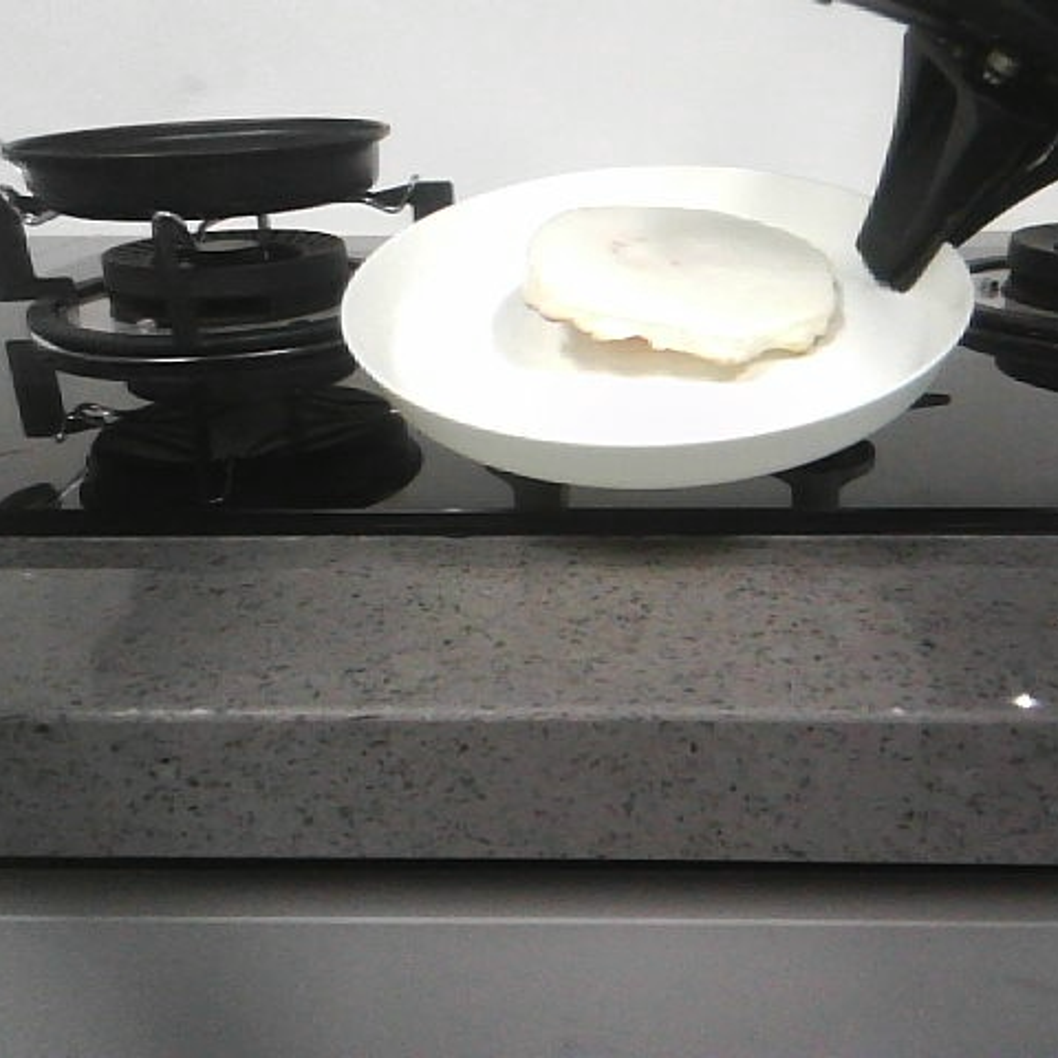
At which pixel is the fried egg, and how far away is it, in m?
(724, 272), 0.536 m
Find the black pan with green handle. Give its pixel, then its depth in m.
(162, 168), 0.429 m
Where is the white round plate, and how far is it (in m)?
(655, 327), 0.297 m
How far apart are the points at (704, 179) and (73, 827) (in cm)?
28.8
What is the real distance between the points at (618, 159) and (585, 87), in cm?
5.3
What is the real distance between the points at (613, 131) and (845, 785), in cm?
62.7
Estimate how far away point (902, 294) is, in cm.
34.3
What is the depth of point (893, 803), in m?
0.239
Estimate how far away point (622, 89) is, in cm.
75.0
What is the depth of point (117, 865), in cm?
28.6
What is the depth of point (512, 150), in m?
0.766
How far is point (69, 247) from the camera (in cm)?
79.5
